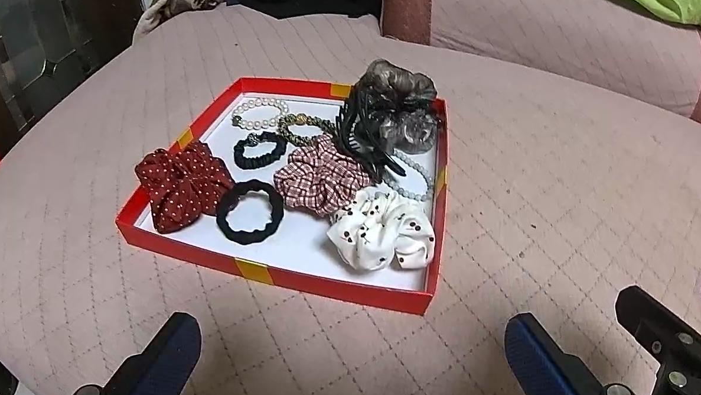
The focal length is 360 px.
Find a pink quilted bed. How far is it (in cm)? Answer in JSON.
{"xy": [564, 183], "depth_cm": 35.7}
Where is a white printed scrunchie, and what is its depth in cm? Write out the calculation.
Position in the image: (384, 237)
Opposite edges: (327, 232), (430, 224)
Span in the image = √((430 − 327)² + (232 − 224)²) = 103 px
Real span ≈ 7.1 cm
Distance = focal length × real span ÷ span in the image = 360 × 7.1 ÷ 103 = 24.8 cm
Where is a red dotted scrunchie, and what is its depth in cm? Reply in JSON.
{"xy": [183, 187], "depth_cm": 27.7}
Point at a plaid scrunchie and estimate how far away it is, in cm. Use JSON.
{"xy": [325, 185], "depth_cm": 28.7}
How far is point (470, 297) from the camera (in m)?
0.26
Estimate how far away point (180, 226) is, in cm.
28.2
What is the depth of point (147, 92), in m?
0.48
